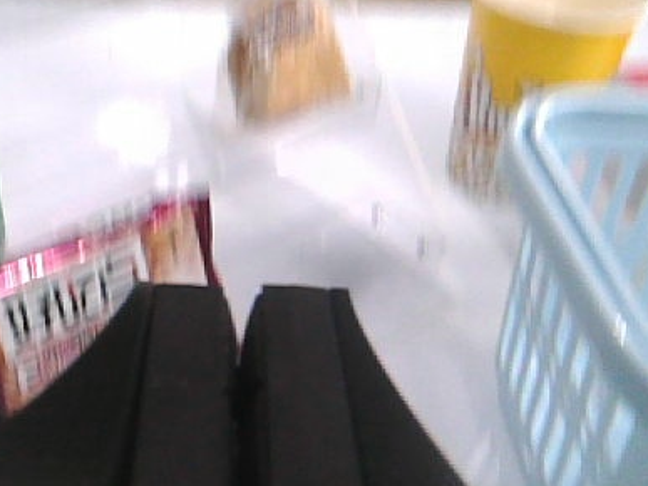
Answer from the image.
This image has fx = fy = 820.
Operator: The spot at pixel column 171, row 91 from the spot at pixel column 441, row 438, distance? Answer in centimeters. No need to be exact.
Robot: 41
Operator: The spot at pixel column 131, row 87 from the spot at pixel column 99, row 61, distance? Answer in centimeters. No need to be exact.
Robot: 6
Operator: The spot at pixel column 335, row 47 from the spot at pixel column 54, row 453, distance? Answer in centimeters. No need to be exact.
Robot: 48
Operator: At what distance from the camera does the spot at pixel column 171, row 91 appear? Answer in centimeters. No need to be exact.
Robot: 75
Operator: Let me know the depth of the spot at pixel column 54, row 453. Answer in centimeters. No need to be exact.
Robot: 8
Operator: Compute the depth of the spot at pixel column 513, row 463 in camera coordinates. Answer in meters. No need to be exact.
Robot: 0.49
